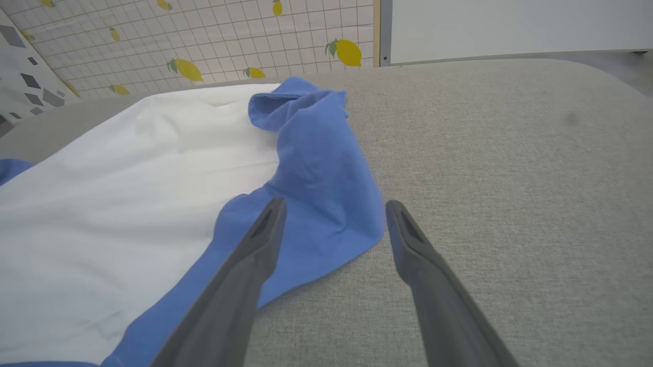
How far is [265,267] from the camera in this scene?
80mm

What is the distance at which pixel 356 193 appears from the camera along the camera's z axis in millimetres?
184

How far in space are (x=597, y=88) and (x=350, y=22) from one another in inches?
25.96

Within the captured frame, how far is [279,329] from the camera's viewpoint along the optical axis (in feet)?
0.530

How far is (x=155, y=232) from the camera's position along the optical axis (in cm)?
20.8

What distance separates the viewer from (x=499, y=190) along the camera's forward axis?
0.667 ft

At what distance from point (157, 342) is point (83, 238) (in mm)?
128

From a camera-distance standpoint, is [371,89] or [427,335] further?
[371,89]

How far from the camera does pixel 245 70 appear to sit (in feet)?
2.978

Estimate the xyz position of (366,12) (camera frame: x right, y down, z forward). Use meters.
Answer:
(0.116, -0.512, 0.748)

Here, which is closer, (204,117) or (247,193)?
(247,193)

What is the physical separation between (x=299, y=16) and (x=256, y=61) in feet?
0.708

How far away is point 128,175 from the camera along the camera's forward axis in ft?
0.809

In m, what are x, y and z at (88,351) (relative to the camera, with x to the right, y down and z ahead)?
(-0.160, 0.113, 0.159)

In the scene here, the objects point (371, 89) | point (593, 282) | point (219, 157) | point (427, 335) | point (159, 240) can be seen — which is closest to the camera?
point (427, 335)

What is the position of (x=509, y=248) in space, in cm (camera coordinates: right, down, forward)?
(12.4, 4.5, 17.1)

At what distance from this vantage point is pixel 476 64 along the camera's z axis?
360 millimetres

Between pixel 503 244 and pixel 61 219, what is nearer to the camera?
pixel 503 244

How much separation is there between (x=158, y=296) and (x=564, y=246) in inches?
11.24

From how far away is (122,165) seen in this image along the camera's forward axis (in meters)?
0.253

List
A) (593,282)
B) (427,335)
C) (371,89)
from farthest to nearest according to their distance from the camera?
(371,89)
(593,282)
(427,335)

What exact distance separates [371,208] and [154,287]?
0.549 ft

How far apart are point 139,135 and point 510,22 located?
3.688 feet
